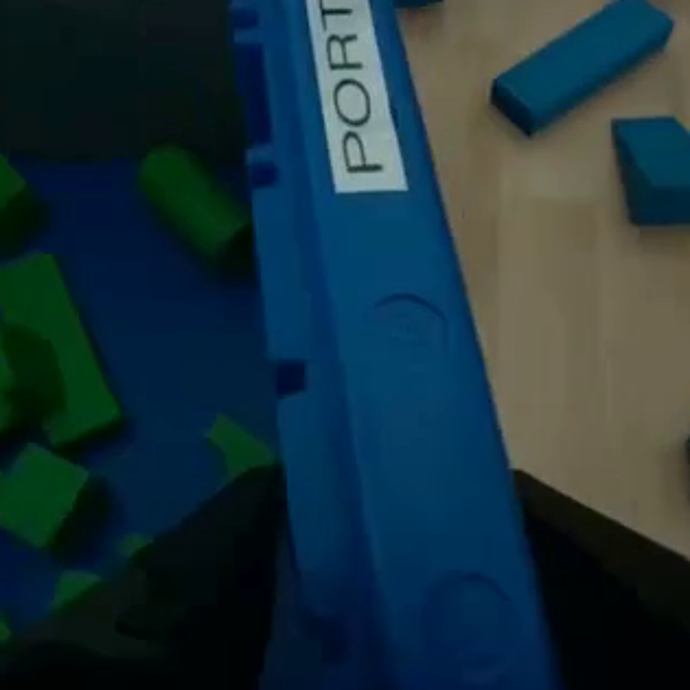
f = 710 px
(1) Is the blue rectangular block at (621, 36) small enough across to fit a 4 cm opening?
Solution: Yes
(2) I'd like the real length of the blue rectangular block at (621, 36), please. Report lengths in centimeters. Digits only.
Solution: 8.4
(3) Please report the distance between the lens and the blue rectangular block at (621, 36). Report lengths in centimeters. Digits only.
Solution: 31.1
